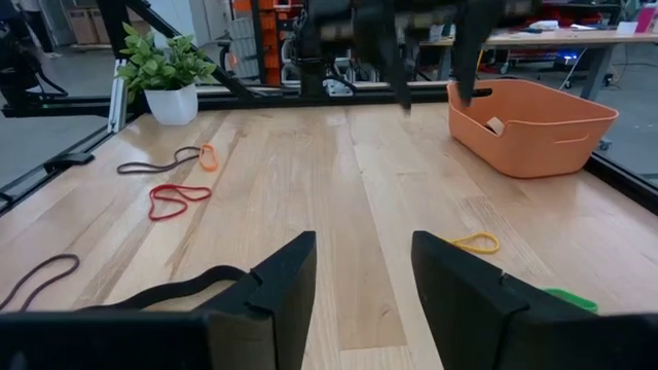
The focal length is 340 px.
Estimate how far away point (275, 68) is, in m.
2.364
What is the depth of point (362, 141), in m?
0.534
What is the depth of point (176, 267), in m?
0.295
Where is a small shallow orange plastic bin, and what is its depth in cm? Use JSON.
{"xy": [533, 143], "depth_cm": 38.7}
